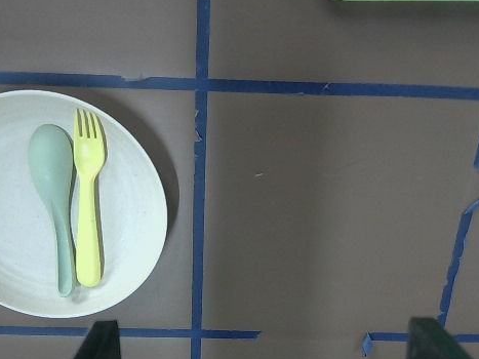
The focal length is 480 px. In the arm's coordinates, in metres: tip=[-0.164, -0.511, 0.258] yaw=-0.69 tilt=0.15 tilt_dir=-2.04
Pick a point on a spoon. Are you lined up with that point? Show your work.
Spoon: pixel (49, 148)
Going straight down, the gripper lands at: (237, 152)
Error right in the picture ≈ -0.152 m
Error up in the picture ≈ 0.010 m
Picture right, in the arm's axes = (cos(yaw), sin(yaw)) = (cos(-0.69), sin(-0.69)) = (0.771, -0.637)
Picture up, in the arm's axes = (-sin(yaw), cos(yaw)) = (0.637, 0.771)
Move = error right * picture right + error up * picture up = -0.152 * (0.771, -0.637) + 0.010 * (0.637, 0.771) = (-0.111, 0.105) m
New position = tip + move = (-0.164, -0.511) + (-0.111, 0.105) = (-0.275, -0.406) m
Distance to move = sqrt((-0.111)^2 + 0.105^2) = 0.153 m
Lined up (within 0.02 m)? 0.153 >= 0.02, so no
